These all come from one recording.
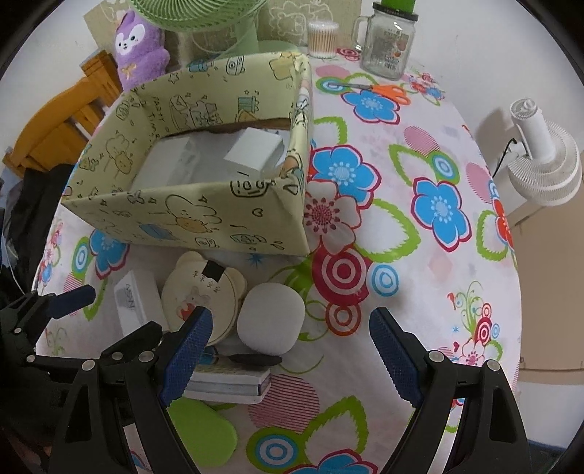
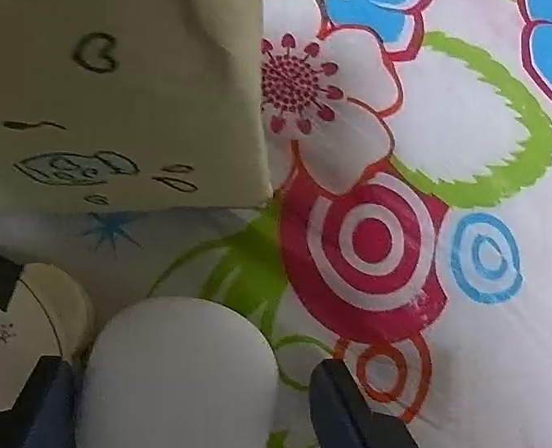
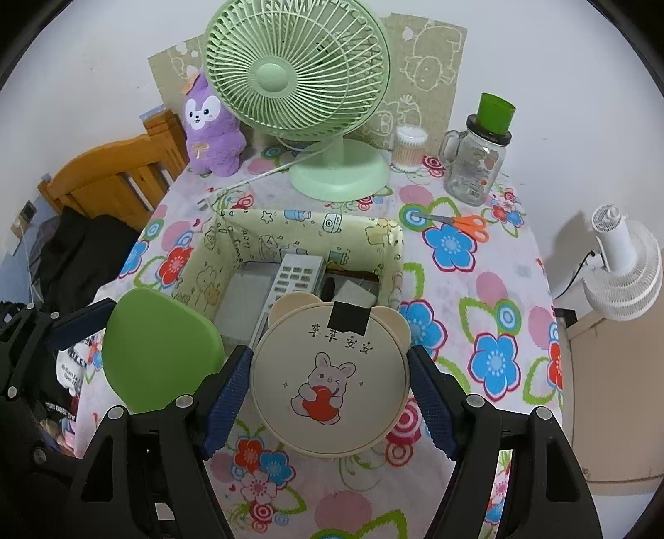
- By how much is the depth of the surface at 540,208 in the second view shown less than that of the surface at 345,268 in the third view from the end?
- 1.3 inches
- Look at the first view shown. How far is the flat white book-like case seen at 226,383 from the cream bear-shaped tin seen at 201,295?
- 3.0 inches
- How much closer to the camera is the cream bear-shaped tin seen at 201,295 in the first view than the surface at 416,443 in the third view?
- 1.7 inches
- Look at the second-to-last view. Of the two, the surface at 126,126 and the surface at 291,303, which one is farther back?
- The surface at 291,303
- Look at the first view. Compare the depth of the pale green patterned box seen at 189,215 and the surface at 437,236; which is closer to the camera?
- The pale green patterned box seen at 189,215
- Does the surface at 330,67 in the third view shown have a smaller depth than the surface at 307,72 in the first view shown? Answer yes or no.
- No
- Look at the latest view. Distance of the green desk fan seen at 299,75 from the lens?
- 7.0 inches
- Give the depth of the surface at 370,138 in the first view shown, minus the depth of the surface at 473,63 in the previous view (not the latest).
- 2.6 inches
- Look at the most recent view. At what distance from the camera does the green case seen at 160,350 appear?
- 4.3 inches
